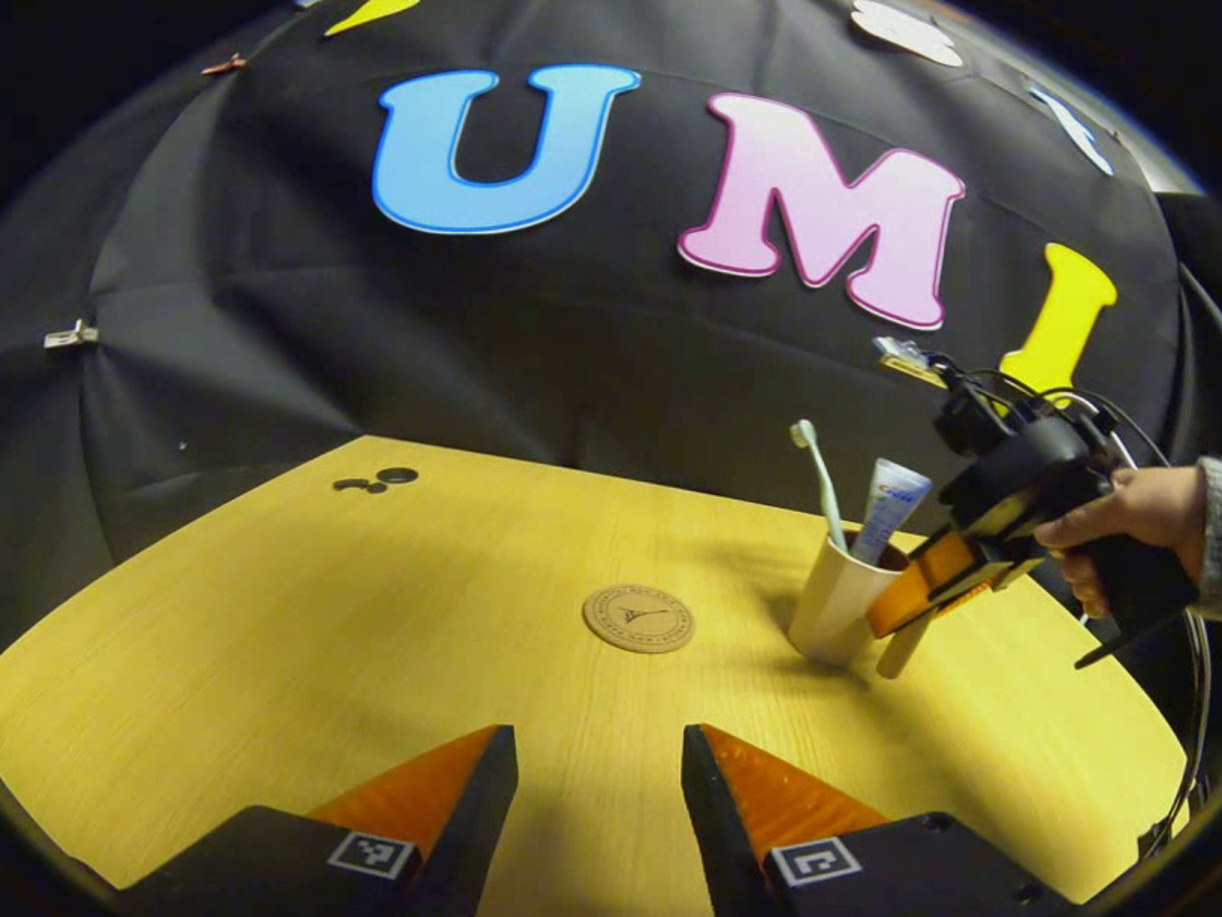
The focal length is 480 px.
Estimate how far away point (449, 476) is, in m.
0.610
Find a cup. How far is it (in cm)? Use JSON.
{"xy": [836, 615], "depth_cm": 33.1}
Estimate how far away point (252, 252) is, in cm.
45.1
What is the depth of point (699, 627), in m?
0.385
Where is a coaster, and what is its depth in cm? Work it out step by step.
Position in the image: (640, 620)
Endpoints: (584, 605), (693, 632)
Apparent span = sqrt((693 - 584)^2 + (632 - 605)^2) = 112 px
True span ≈ 9.3 cm
Distance from the camera = focal length * true span / apparent span = 480 * 9.3 / 112 = 39.9 cm
